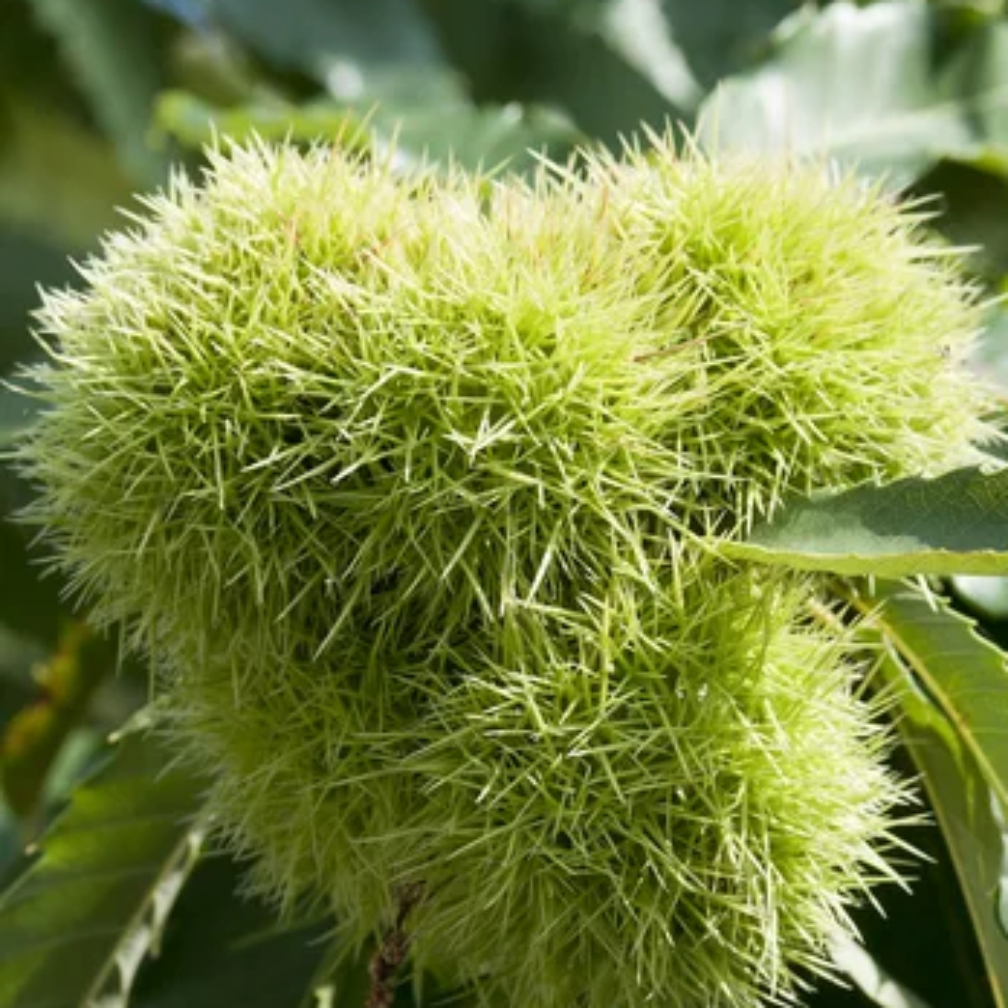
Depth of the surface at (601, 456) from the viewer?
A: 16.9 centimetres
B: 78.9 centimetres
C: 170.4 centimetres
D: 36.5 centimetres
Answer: D
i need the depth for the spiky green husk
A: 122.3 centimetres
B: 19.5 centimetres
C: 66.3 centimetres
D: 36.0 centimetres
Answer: D
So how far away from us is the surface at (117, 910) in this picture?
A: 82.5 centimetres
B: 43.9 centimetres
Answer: B
